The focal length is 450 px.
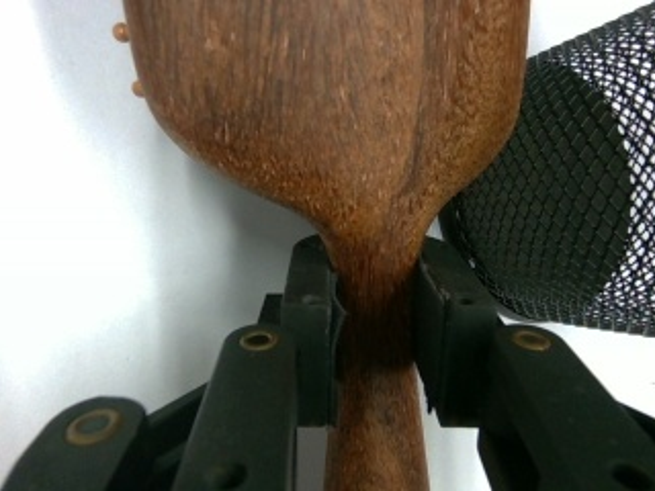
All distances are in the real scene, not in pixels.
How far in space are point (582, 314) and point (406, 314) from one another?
0.063 meters

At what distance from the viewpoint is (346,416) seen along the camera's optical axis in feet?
0.260

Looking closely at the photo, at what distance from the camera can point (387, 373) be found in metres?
0.079

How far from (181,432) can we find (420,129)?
5.6 cm

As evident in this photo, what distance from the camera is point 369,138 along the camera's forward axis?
65 millimetres

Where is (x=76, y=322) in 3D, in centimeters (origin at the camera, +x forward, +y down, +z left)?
(8.8, 1.5, 4.9)

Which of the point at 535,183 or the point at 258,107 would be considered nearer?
the point at 258,107

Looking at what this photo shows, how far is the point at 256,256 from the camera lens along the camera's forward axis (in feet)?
0.341

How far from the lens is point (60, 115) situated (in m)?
0.087

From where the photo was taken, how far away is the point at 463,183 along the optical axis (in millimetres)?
76

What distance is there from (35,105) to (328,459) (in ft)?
0.287

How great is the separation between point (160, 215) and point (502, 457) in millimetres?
77

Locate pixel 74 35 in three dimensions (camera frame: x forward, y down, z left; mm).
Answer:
(88, -42, 50)

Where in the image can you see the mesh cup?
(637, 185)

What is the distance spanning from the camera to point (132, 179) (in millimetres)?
92

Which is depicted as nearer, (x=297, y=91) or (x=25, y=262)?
(x=297, y=91)

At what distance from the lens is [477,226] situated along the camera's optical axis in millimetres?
119

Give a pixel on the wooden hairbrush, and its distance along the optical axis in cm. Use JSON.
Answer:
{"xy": [340, 113], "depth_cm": 6.3}

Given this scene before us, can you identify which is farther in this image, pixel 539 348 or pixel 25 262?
pixel 25 262
